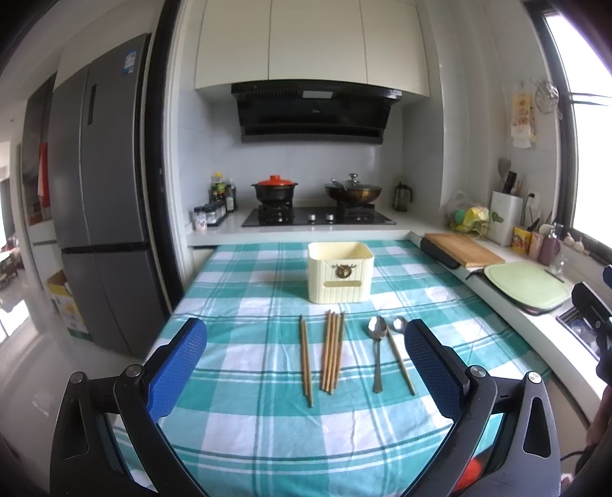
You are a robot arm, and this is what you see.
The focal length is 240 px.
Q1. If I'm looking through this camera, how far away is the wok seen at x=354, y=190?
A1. about 113.0 cm

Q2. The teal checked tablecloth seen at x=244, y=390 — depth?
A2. about 34.7 cm

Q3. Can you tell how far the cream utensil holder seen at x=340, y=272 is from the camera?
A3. about 57.0 cm

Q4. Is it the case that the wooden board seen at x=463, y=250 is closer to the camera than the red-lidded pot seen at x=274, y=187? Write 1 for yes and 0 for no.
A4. 1

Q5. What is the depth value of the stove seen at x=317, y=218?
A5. about 120.2 cm

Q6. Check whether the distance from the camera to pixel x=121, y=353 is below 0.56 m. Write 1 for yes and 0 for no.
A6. 0

